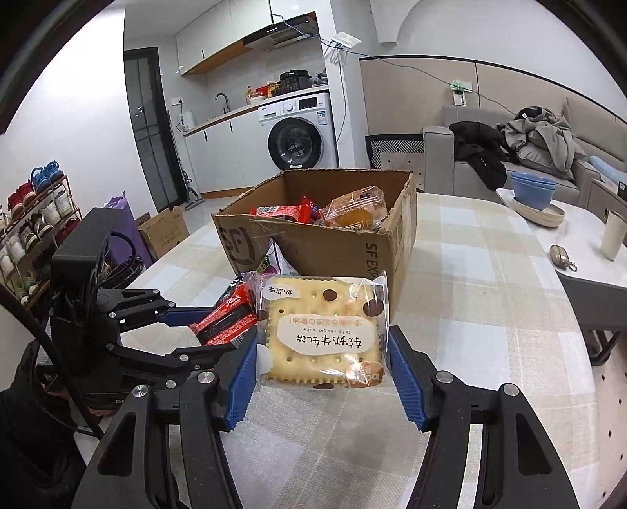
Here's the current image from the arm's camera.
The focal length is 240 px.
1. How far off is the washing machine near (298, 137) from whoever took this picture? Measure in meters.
1.925 m
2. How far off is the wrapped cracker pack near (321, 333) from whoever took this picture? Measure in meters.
0.109 m
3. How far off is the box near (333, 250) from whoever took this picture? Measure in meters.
0.205 m
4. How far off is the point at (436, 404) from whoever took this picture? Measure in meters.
0.065 m
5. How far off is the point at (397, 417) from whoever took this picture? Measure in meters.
0.161 m
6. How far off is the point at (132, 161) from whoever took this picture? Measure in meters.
1.343 m
